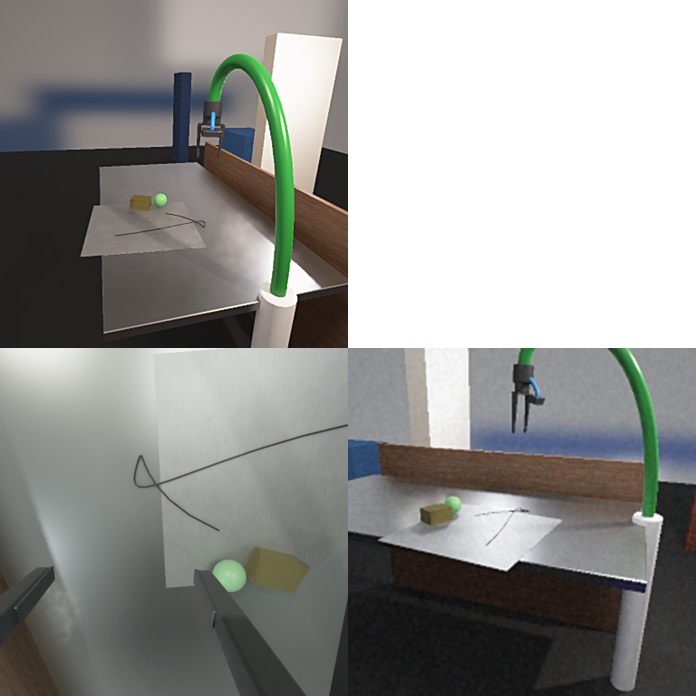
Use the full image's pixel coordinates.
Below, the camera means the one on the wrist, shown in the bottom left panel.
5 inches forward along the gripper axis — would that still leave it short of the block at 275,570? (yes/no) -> yes
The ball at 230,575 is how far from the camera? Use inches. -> 14.0 inches
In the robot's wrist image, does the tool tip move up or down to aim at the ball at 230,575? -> down
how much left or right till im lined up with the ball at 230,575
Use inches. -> right: 6.1 inches
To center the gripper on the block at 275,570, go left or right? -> right
